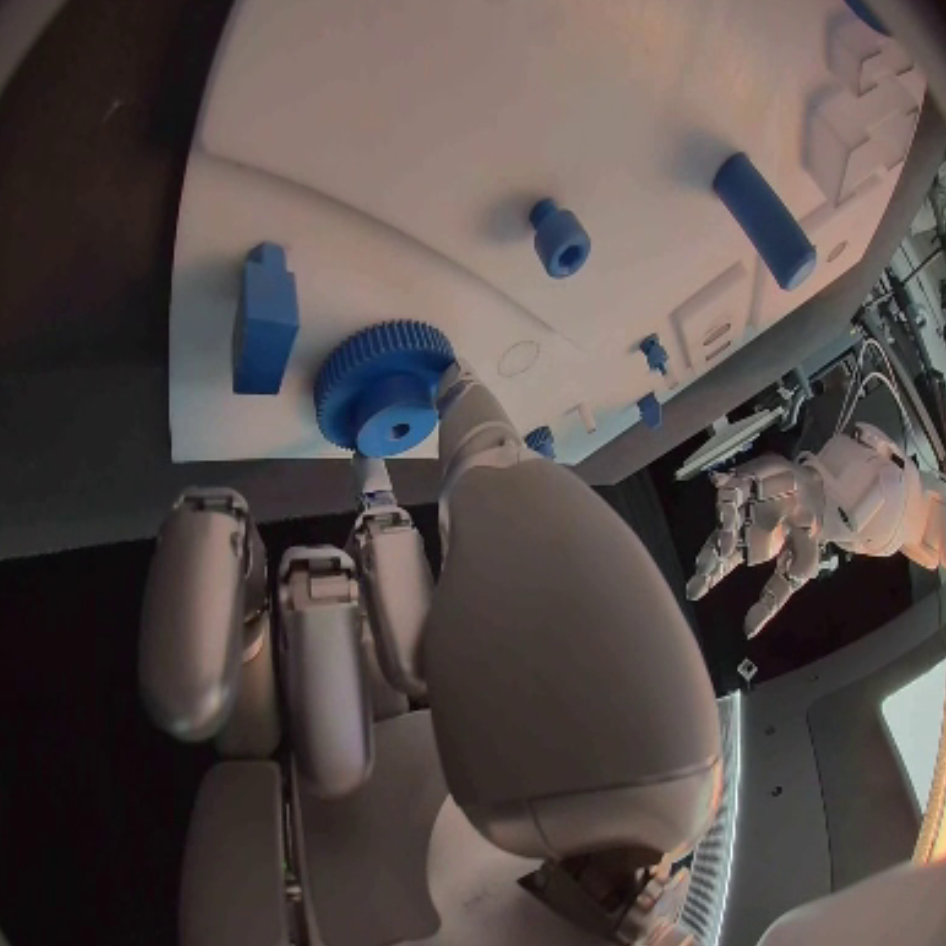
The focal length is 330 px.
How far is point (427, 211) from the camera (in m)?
0.065
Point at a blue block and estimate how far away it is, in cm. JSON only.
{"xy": [265, 322], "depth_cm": 5.9}
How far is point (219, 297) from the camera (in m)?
0.070
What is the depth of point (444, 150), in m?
0.053
